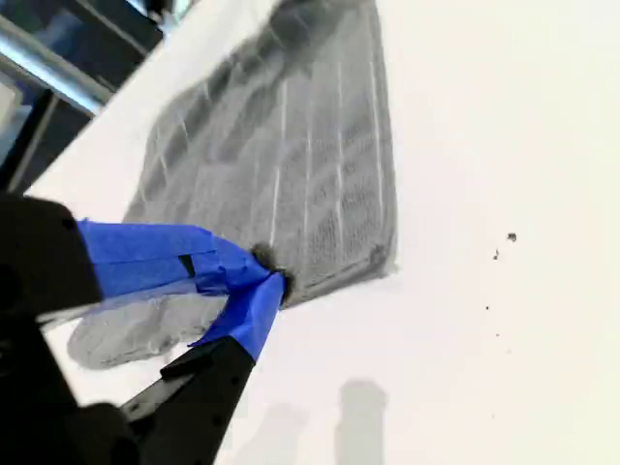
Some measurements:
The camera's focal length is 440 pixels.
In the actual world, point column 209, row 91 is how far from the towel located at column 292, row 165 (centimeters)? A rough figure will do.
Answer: roughly 17 centimetres
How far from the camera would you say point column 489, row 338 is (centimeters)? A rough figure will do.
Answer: roughly 15 centimetres
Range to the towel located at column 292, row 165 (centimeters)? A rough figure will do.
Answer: roughly 25 centimetres
